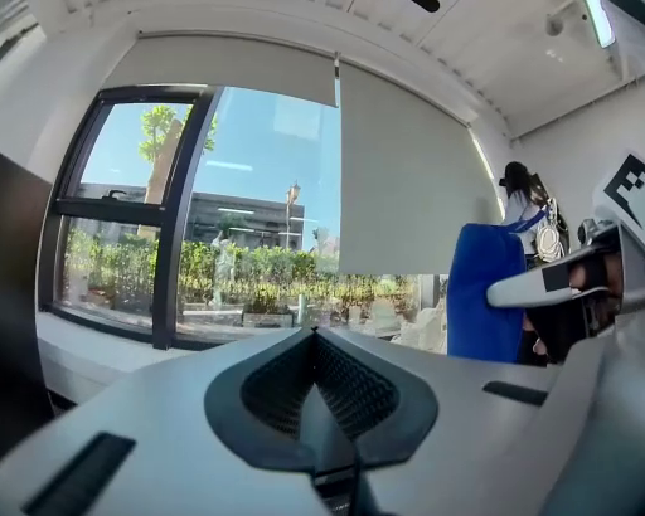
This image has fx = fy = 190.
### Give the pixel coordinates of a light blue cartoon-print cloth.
light blue cartoon-print cloth not found

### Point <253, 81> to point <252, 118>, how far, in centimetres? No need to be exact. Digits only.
27

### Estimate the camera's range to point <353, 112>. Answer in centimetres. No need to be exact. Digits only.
110

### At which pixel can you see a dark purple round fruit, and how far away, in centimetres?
not found

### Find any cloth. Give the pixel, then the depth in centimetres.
<480, 290>, 15 cm

